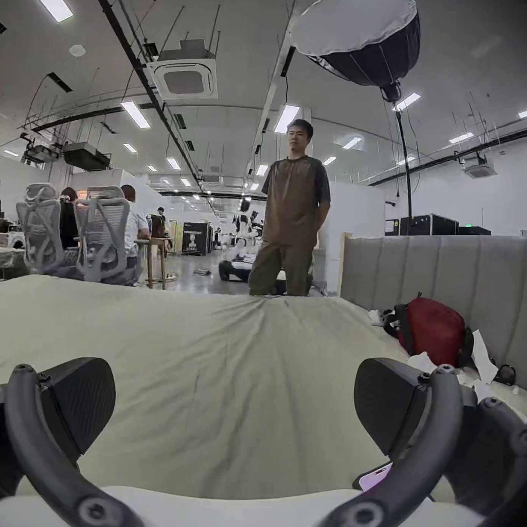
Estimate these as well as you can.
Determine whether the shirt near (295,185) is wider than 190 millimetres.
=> yes
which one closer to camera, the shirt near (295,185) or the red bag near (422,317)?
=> the red bag
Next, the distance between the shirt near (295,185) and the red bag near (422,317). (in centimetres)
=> 108.6 centimetres
